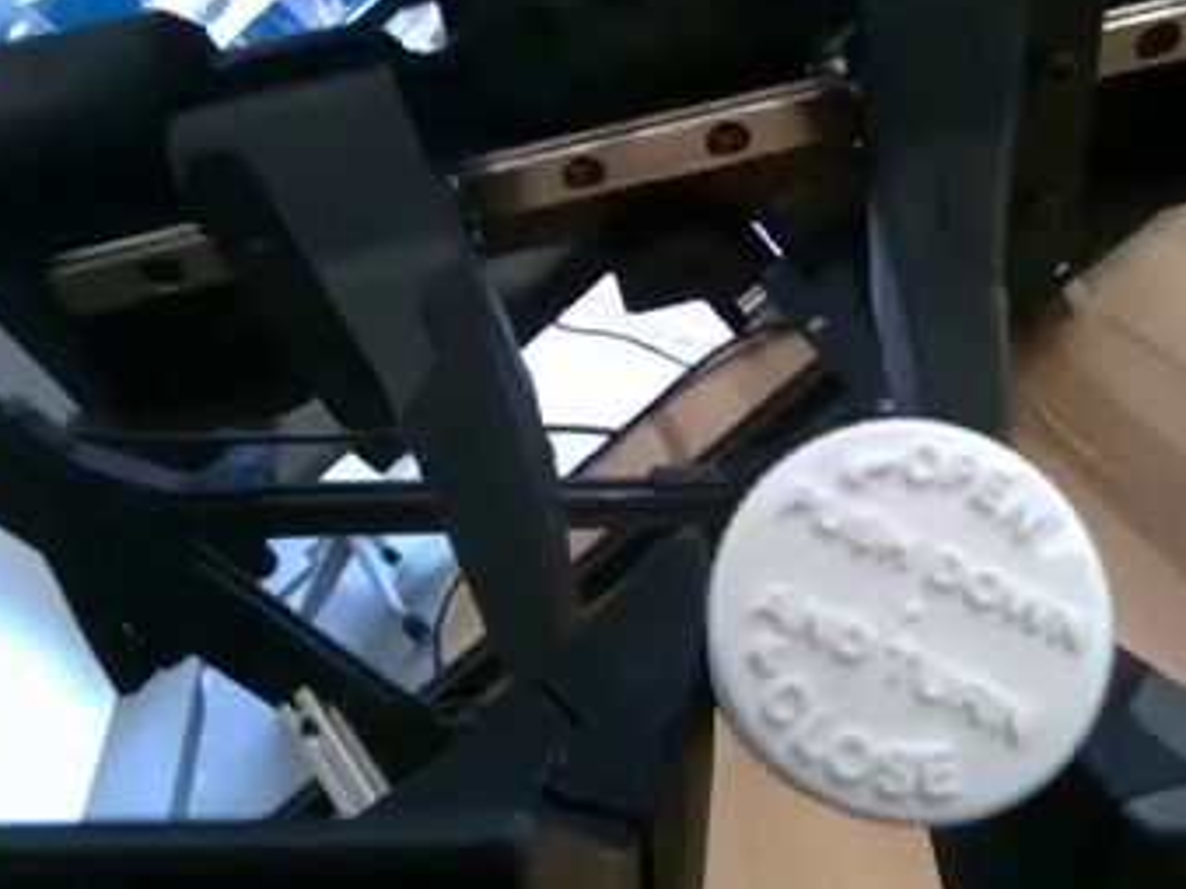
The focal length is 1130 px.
<question>How far from the camera would you say the white cap is? Round it.</question>
<answer>3 inches</answer>
<question>How wide is the white cap from the gripper's point of view? Round it.</question>
<answer>1 inch</answer>
